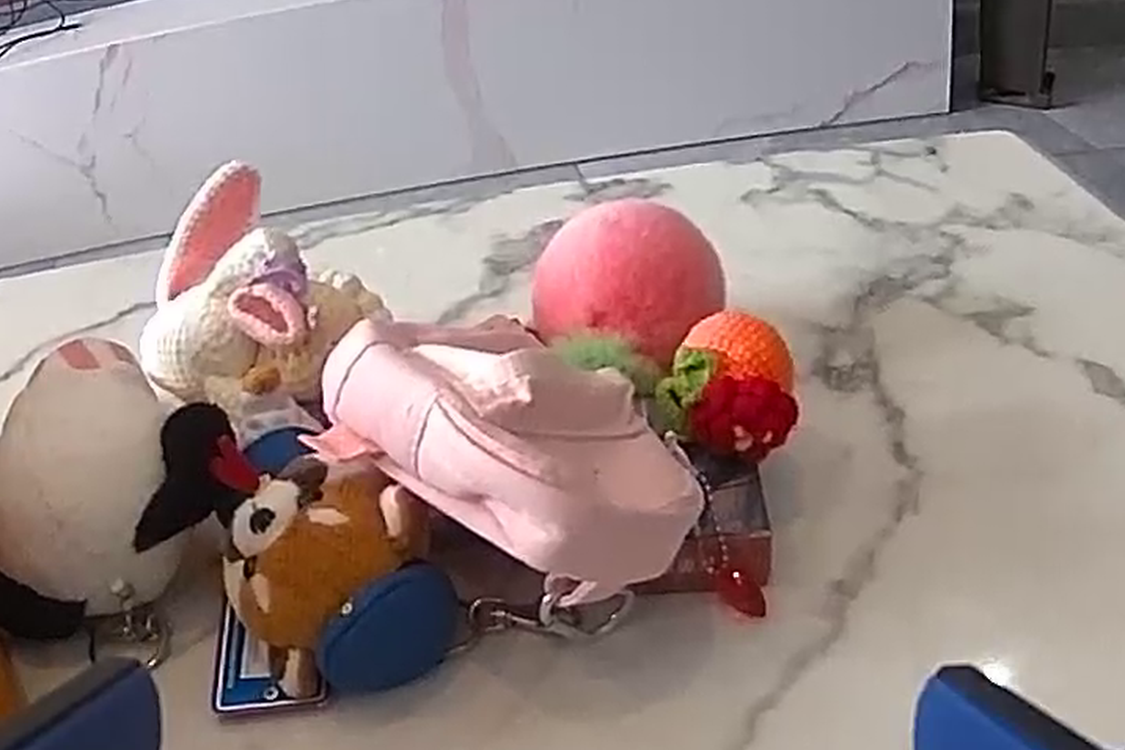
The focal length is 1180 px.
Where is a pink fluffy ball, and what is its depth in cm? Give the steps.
Location: (627, 266)
Endpoints: (540, 256), (724, 299)
Span in the image = sqrt((724 - 540)^2 + (299 - 256)^2) = 189 px
True span: about 7.4 cm
Depth = focal length * true span / span in the image = 1180 * 7.4 / 189 = 46.2 cm
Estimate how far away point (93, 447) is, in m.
0.371
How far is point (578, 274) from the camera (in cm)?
45.1
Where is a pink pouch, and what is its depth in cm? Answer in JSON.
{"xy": [531, 450], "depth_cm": 31.9}
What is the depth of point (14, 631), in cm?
38.0
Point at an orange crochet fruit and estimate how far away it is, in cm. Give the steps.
Location: (750, 345)
Endpoints: (690, 331), (792, 359)
Span in the image = sqrt((792 - 690)^2 + (359 - 331)^2) = 106 px
True span: about 3.6 cm
Depth = focal length * true span / span in the image = 1180 * 3.6 / 106 = 40.1 cm
